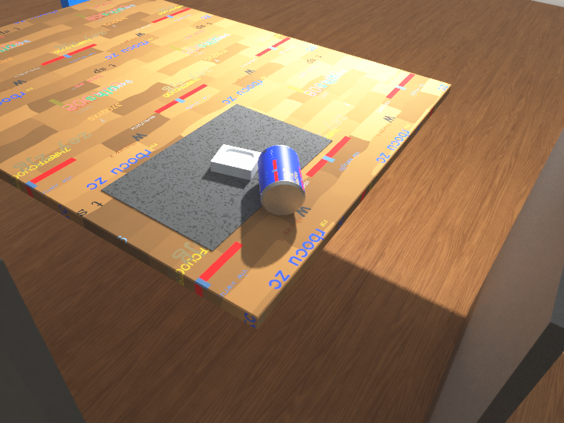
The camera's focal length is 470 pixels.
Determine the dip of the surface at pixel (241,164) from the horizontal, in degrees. 0
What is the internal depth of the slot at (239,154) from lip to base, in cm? 0.4
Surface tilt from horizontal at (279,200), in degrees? 90
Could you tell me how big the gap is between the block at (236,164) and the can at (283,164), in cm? 1.2
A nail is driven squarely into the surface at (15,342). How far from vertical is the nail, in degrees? 90
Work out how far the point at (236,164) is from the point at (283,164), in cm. 11.7
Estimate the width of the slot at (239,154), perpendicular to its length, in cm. 2.5
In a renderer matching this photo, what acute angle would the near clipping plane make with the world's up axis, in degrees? 41
